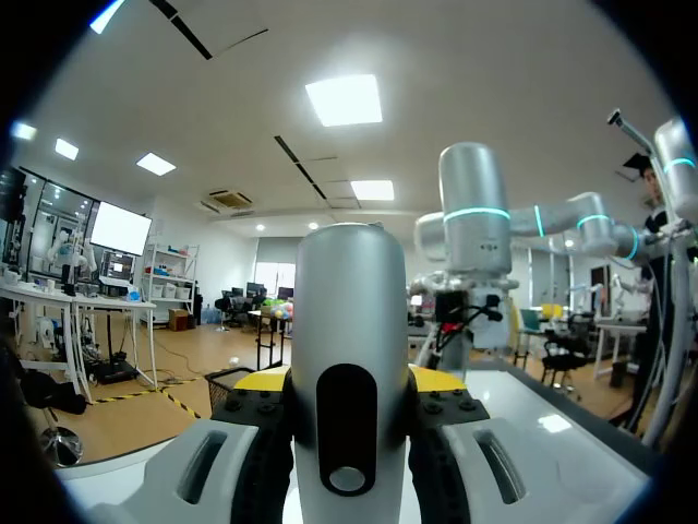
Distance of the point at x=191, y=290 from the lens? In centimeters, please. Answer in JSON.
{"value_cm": 400.2}
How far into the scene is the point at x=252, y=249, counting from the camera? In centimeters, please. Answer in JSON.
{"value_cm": 582.0}
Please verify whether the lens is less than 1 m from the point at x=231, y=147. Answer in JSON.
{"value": false}
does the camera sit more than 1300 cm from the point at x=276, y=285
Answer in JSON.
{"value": false}
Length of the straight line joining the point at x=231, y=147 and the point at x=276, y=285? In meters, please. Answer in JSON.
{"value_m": 3.805}
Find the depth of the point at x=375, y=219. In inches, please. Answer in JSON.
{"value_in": 177.1}
